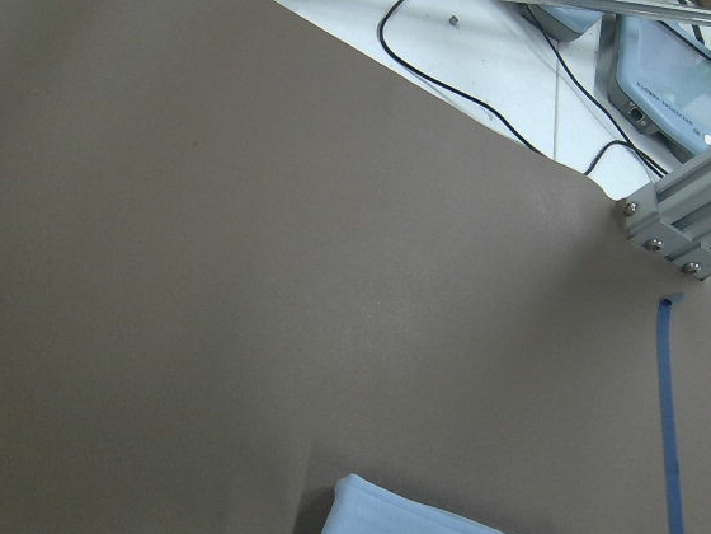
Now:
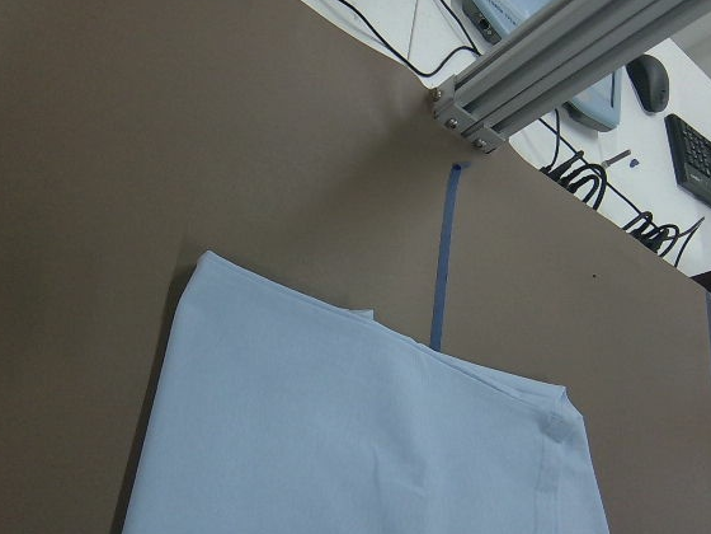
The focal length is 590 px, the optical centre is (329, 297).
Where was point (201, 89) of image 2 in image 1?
[333, 227]
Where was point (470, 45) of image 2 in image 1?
[623, 138]
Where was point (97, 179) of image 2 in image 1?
[192, 373]
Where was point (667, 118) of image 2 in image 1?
out of view
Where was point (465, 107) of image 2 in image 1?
[674, 224]
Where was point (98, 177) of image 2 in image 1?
[194, 368]
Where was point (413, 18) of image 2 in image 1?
[555, 113]
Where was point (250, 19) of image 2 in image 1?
[391, 131]
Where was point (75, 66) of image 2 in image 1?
[168, 210]
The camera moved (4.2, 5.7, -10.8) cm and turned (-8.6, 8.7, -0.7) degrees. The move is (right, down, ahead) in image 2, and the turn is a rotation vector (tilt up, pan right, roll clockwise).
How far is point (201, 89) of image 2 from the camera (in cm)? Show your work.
Match in image 1: (333, 227)
Lens distortion: small
Without the rotation = (333, 227) rotated by (8.6, -8.7, 0.7) degrees = (243, 133)
Parallax in y = 133 - 89 = 44 px
Pixels from centre = 133 - 297 = -164 px
Depth = (focal length * move down - pixels from centre * move ahead) / parallax = (590 * 5.7 - (-164) * (-10.8)) / 44 = (3363 - 1771.2) / 44 = 1591.8 / 44 = 36.2 cm
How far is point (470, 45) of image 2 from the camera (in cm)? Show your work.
Match in image 1: (623, 138)
Lens distortion: small
Without the rotation = (623, 138) rotated by (8.6, -8.7, 0.7) degrees = (532, 55)
Parallax in x = 532 - 470 = 62 px
Pixels from centre = 532 - 329 = 203 px
Depth = (focal length * move right - pixels from centre * move ahead) / parallax = (590 * 4.2 - 203 * (-10.8)) / 62 = (2478 - (-2192.4)) / 62 = 4670.4 / 62 = 75.3 cm
